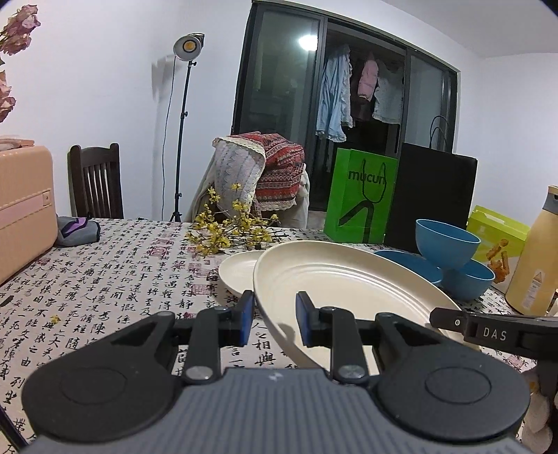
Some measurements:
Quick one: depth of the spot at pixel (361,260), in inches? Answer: Looks like 9.9 in.
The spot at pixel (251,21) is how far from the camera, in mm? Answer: 1707 mm.
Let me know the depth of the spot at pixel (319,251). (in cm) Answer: It's 24.3 cm away.
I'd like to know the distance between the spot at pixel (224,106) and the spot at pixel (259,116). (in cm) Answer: Approximately 35.5 cm.
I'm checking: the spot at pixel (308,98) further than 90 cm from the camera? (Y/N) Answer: Y.
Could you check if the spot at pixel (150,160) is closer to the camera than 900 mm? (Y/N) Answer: N.
